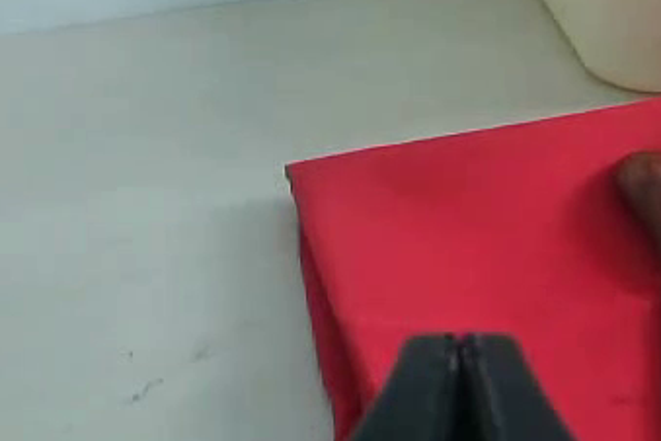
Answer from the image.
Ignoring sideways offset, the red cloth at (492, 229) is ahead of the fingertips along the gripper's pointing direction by 28 centimeters.
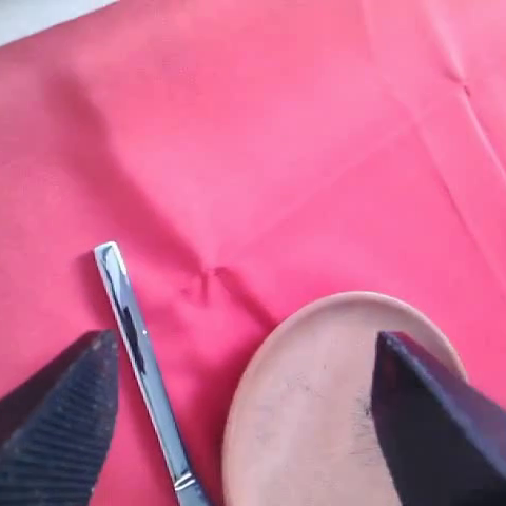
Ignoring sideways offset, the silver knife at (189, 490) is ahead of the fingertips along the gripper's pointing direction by 8 centimeters.
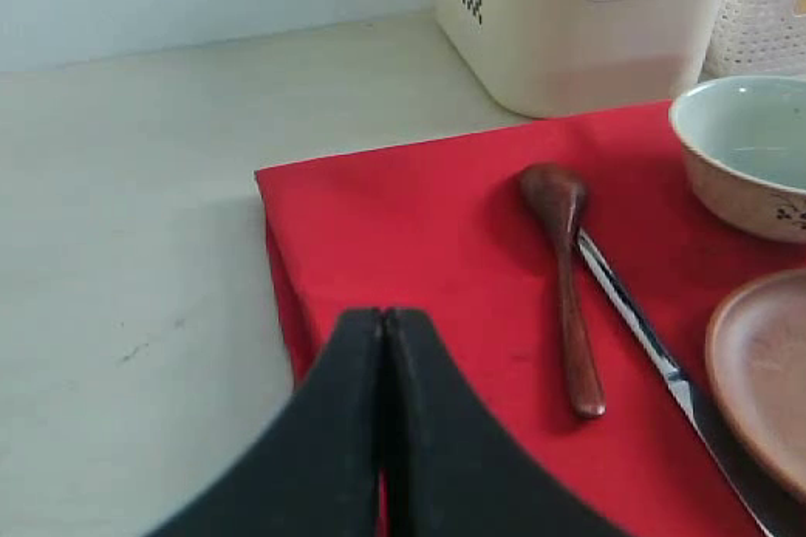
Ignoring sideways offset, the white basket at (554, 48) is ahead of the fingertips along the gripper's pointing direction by 39 centimeters.
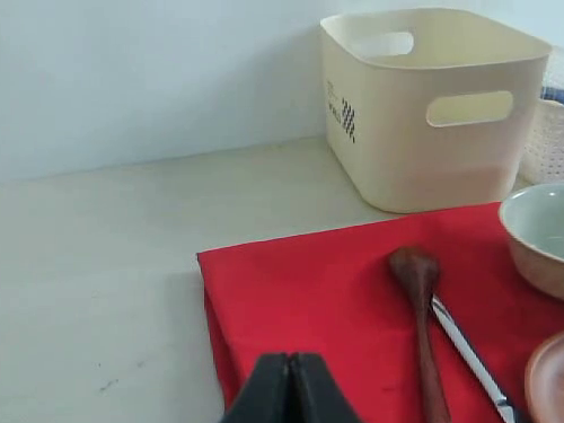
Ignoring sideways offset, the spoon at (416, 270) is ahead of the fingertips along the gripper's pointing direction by 29 centimeters.
